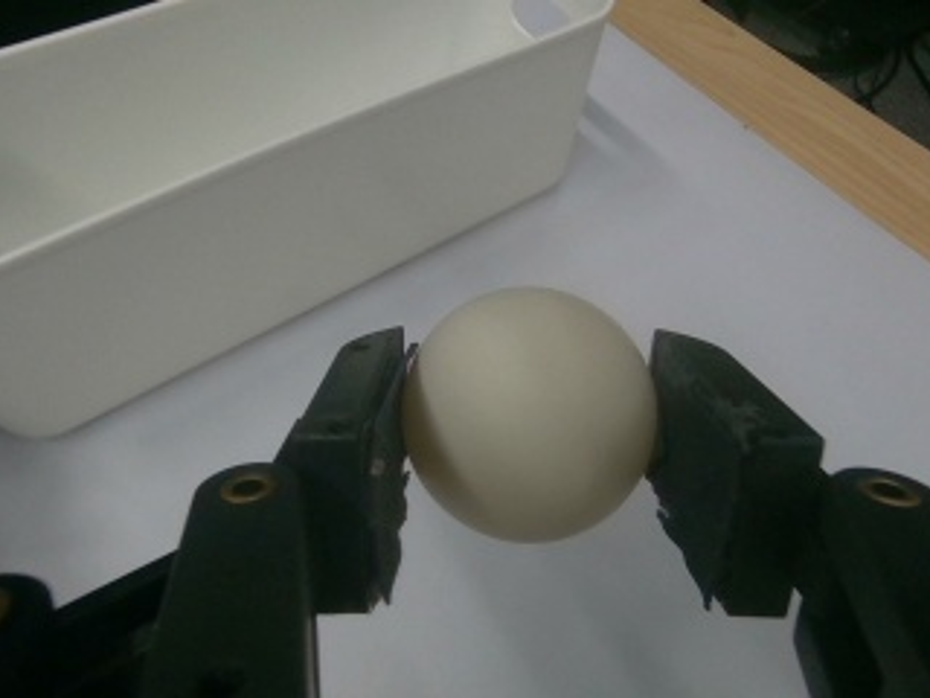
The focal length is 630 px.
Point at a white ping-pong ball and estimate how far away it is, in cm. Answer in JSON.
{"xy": [527, 417], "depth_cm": 8.9}
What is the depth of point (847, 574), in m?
0.064
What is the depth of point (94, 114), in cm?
24.6
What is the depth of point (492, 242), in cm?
29.8
